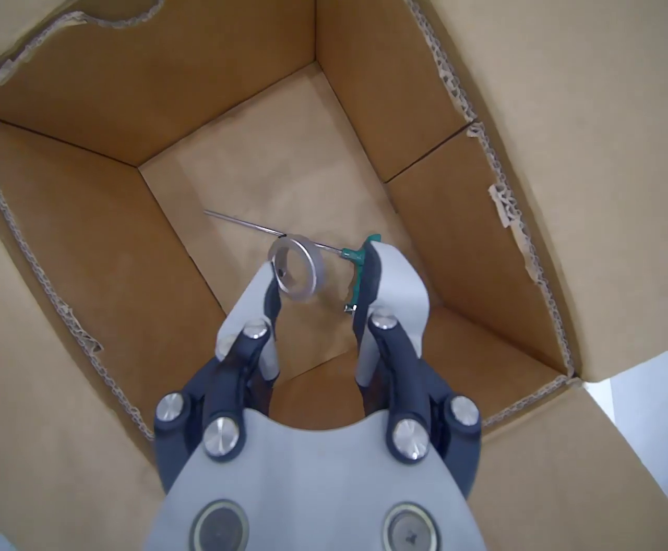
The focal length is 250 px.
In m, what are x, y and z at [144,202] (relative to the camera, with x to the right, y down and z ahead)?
(-0.180, -0.061, 0.239)

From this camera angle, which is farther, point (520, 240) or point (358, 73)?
point (358, 73)

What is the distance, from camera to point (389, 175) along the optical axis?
23.7 cm

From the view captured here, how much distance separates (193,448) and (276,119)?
273 millimetres

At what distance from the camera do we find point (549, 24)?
3.69 inches

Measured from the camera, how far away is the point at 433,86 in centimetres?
12.1

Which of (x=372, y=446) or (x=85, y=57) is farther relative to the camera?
(x=85, y=57)

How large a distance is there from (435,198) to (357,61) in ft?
0.375

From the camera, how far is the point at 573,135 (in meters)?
0.102

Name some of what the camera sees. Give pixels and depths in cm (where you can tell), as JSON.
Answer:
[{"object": "T-handle key", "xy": [356, 256], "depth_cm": 25.9}, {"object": "metal ring", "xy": [310, 272]}]

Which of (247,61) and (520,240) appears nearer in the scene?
(520,240)

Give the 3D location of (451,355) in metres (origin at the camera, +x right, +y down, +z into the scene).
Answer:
(0.098, 0.072, 0.194)

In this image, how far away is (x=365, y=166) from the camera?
26.0cm

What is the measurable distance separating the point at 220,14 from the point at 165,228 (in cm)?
18.9

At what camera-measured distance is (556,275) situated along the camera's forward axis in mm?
116

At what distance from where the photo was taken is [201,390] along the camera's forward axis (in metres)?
0.074

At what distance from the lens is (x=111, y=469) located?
12.5cm

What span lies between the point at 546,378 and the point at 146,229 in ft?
1.056
